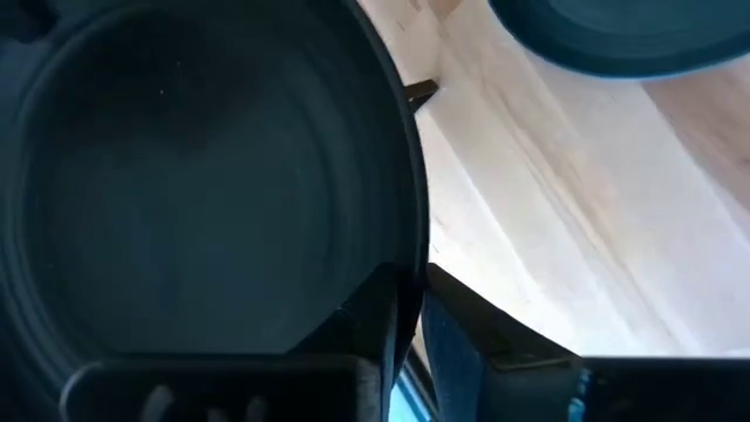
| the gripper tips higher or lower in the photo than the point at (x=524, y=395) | higher |
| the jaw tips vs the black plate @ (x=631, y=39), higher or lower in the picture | lower |
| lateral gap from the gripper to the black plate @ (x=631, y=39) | right by 13.3 cm |
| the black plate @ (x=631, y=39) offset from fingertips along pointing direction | 13.7 cm |
